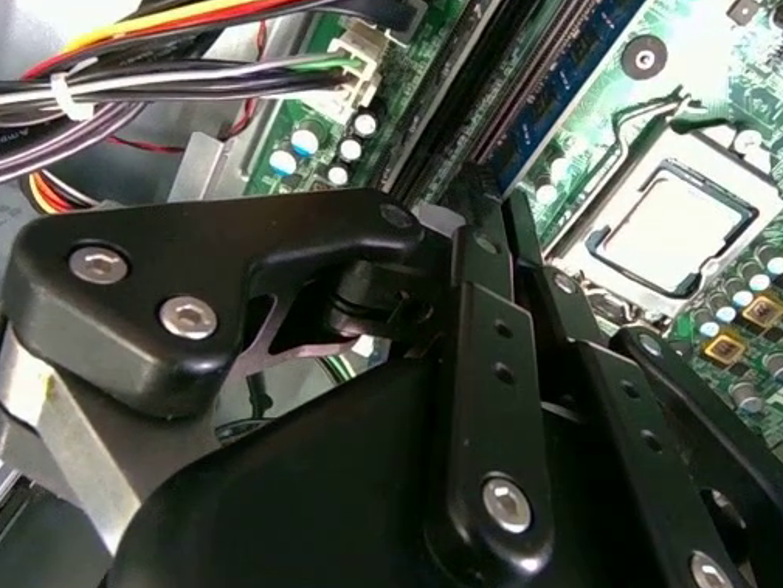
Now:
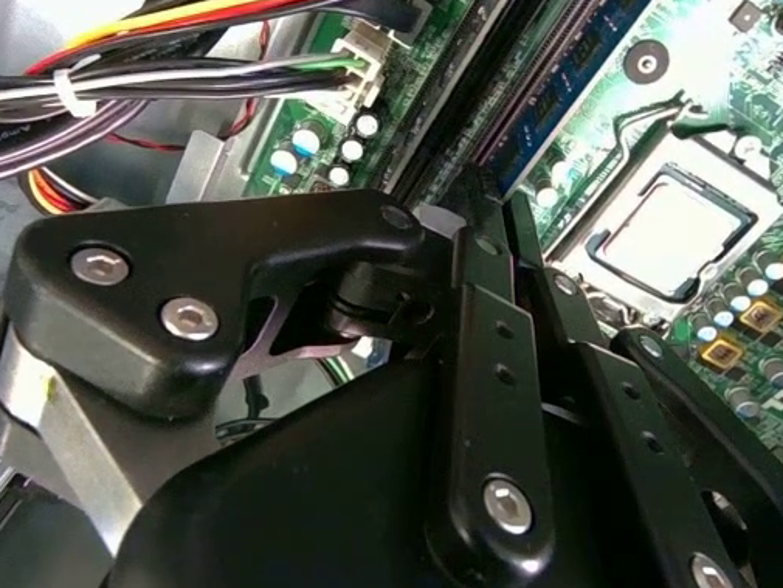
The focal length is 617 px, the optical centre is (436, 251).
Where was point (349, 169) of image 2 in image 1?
[348, 169]
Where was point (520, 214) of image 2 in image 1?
[519, 213]
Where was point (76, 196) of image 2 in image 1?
[77, 198]
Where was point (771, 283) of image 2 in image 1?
[773, 277]
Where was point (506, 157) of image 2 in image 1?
[505, 155]
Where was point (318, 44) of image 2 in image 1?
[315, 43]
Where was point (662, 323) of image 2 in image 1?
[664, 319]
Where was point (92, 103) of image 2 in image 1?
[89, 106]
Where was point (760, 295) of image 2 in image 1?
[762, 290]
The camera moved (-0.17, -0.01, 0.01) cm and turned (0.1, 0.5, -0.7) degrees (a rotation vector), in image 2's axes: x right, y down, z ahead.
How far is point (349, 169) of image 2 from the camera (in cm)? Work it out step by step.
Same point in image 1: (348, 169)
Lens distortion: small
Corrected for the turn = (348, 169) rotated by (-0.1, -0.5, 0.7) degrees = (344, 169)
Disparity in x = 344 − 349 = -5 px, too small to triangulate
Depth ≈ 17.5 cm
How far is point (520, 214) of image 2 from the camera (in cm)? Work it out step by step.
Same point in image 1: (519, 213)
Lens distortion: small
Corrected for the turn = (519, 213) rotated by (-0.1, -0.5, 0.7) degrees = (514, 215)
Disparity in x = 514 − 520 = -6 px, too small to triangulate
Depth ≈ 15.6 cm
